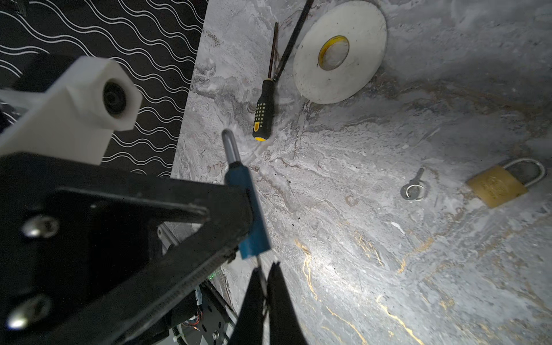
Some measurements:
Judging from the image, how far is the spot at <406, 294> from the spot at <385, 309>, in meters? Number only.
0.026
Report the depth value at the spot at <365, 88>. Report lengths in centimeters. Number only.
23.1
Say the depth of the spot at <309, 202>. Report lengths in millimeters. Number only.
264
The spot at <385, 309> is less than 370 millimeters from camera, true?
Yes.
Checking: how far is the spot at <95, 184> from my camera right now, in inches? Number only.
2.6
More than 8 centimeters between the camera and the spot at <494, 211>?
Yes.
